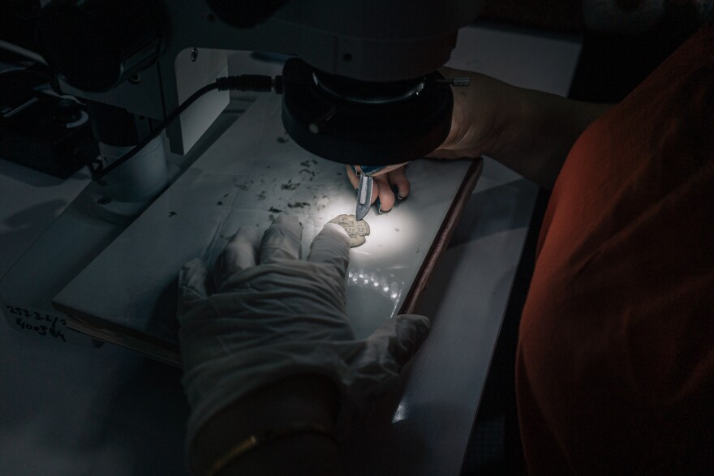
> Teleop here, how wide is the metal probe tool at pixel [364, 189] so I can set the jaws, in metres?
The real-world width of the metal probe tool at pixel [364, 189] is close to 0.011m.
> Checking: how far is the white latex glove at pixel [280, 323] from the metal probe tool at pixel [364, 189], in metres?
The metal probe tool at pixel [364, 189] lies at a distance from the white latex glove at pixel [280, 323] of about 0.132m.
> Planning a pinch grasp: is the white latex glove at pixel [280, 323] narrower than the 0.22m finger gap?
Yep.
